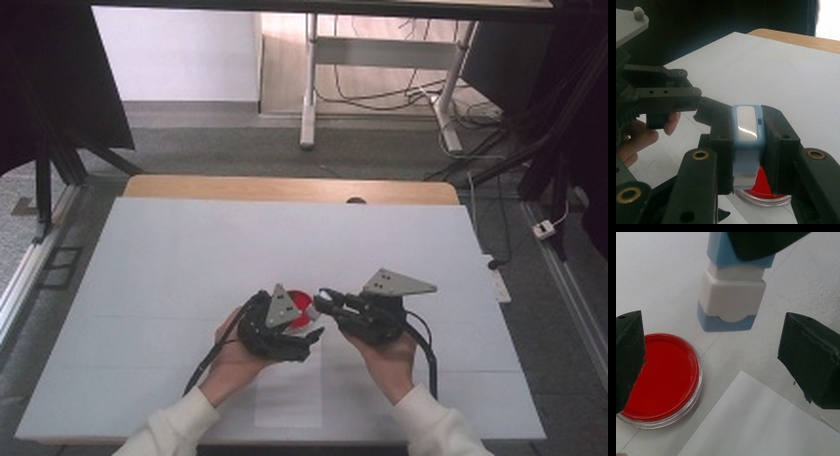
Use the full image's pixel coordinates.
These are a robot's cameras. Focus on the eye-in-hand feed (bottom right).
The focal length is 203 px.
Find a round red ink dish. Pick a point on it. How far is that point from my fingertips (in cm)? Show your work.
Where the fingertips would meet: at (708, 335), depth ≈ 10.8 cm
Round red ink dish: at (664, 376), depth ≈ 16.1 cm
Ahead = object depth − fingertip depth = 16.1 − 10.8 = 5.3 cm
Right of the fingertips ≈ -3.2 cm
Down from the fingertips ≈ 3.0 cm
Straight-line distance = √(ahead² + right² + down²) = √(5.3² + (-3.2)² + 3.0²) = 6.9 cm
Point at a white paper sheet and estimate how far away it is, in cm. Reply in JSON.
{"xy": [762, 423], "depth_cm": 14.7}
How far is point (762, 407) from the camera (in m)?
0.15
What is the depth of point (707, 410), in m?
0.16
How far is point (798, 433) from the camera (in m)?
0.14
